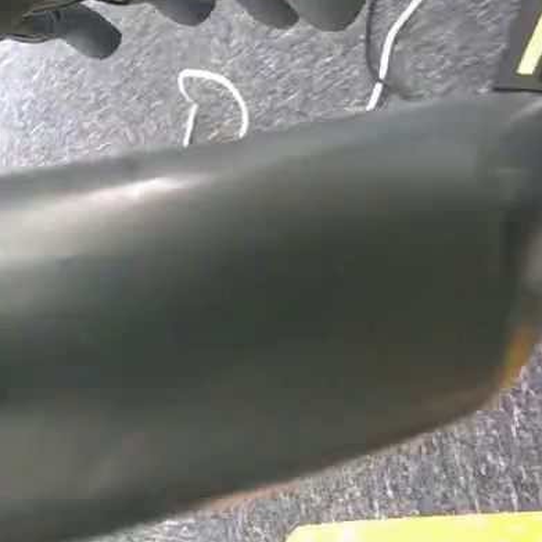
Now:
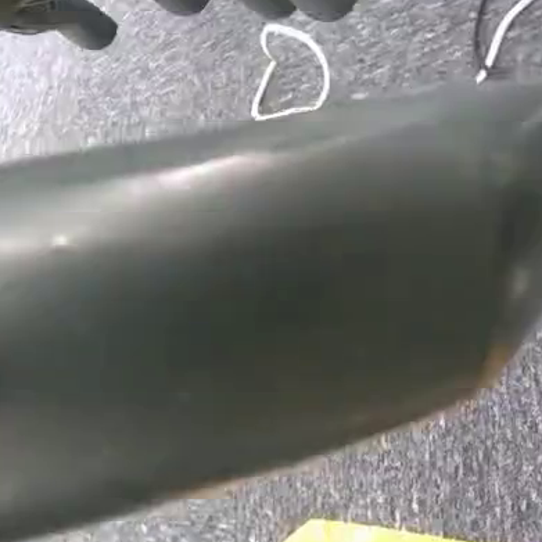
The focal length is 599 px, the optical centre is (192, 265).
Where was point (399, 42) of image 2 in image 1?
[304, 69]
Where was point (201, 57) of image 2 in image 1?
[130, 110]
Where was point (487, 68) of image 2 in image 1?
[381, 80]
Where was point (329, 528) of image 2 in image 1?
[316, 532]
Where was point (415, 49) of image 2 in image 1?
[318, 73]
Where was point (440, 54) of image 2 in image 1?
[340, 75]
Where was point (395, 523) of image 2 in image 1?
[375, 513]
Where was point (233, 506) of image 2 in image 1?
[223, 531]
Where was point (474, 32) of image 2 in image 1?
[365, 51]
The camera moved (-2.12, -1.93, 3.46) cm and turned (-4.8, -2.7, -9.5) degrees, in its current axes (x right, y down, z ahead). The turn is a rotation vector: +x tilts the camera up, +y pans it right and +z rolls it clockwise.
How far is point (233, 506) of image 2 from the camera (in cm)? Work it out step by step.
In image 1: (223, 531)
Lens distortion: small
Without the rotation = (223, 531) rotated by (4.8, 2.7, 9.5) degrees = (211, 477)
Parallax in y = 477 - 506 = -29 px
Pixels from centre = 477 - 265 = 212 px
Depth = (focal length * move down - pixels from centre * move ahead) / parallax = (599 * (-1.93) - 212 * 3.46) / (-29) = (-1156.07 - 733.52) / (-29) = -1889.59 / (-29) = 65.2 cm
